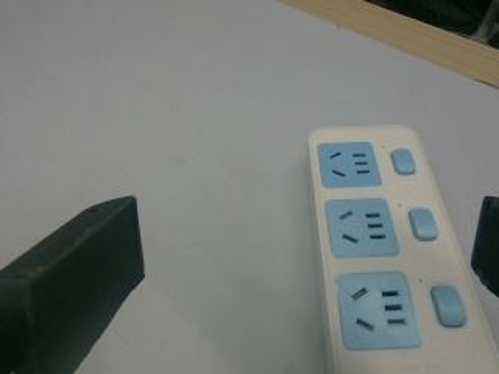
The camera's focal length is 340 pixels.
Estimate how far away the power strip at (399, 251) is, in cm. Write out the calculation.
Real size ≈ 7.2 cm
Opposite edges: (316, 260), (458, 246)
Size in the image = √((458 − 316)² + (260 − 246)²) = 143 px
Distance = focal length × real size ÷ size in the image = 340 × 7.2 ÷ 143 = 17.1 cm
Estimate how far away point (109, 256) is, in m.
0.075
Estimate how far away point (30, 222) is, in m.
0.218
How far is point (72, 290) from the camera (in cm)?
6.5
